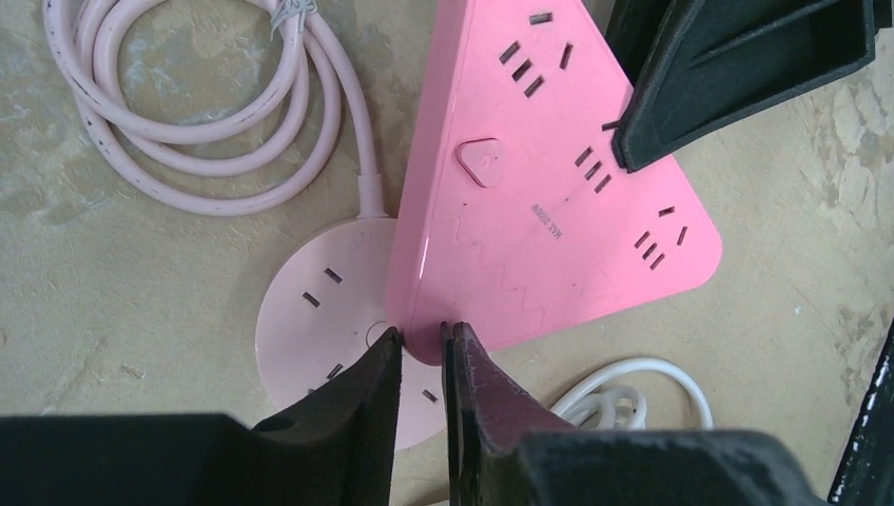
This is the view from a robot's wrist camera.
### If you edit the photo so the disc at pixel 315,327 and the pink power strip at pixel 527,212 trade places, would the disc at pixel 315,327 then be on the right or left of the pink power strip at pixel 527,212?
right

### If the robot finishes with the pink power strip at pixel 527,212 and moves on to the disc at pixel 315,327, is its sideways motion in the image to the right or left?
left

### Moving your eyes downward from the top of the picture, which do you hit first: the disc at pixel 315,327 or the pink power strip at pixel 527,212?
the pink power strip

